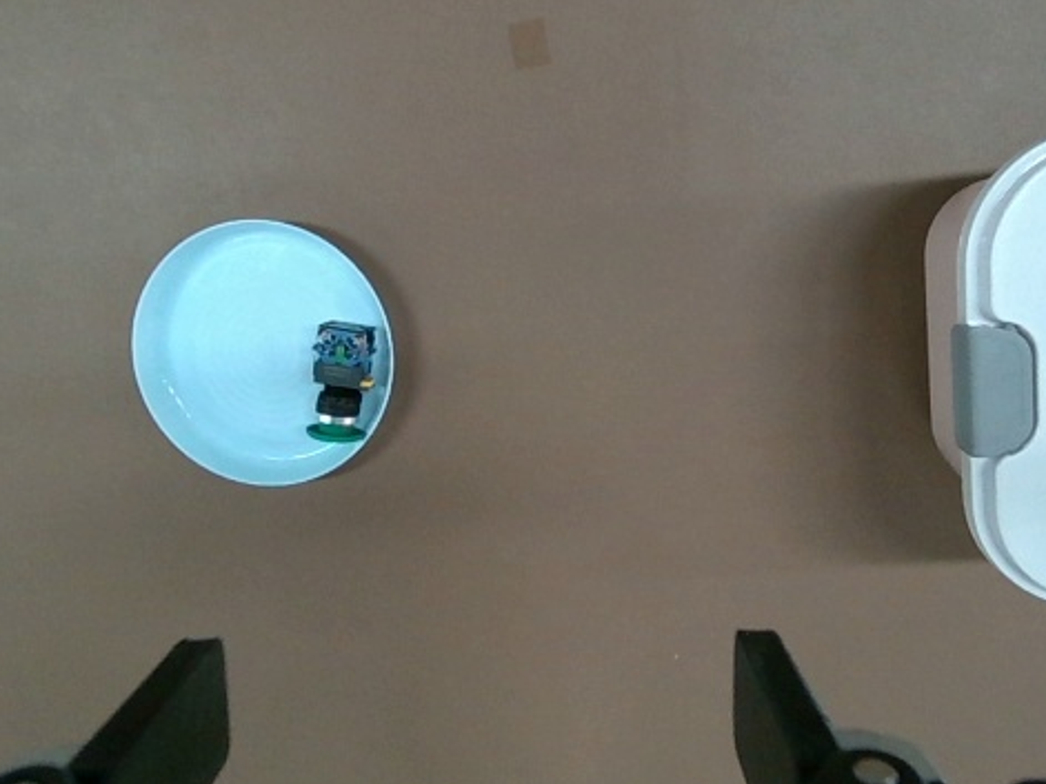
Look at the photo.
If the image were rotated by two quarter turns, would the blue plate at (x=223, y=338) sit on the right or left?
=> right
Scanning sideways across the image, starting from which edge, right or left, would the green cap at (x=343, y=380) turn up sooner?
=> left
